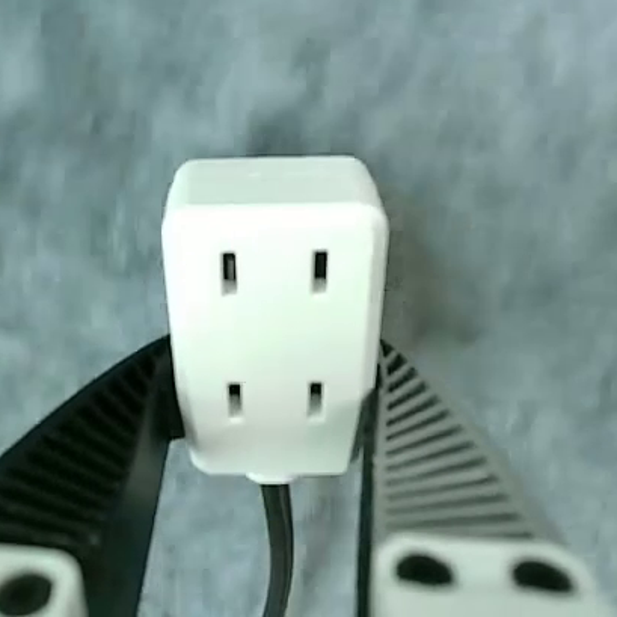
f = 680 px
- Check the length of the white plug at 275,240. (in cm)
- About 5.6 centimetres
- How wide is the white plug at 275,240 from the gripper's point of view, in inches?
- About 1.2 inches
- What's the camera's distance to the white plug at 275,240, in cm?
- About 9.4 centimetres
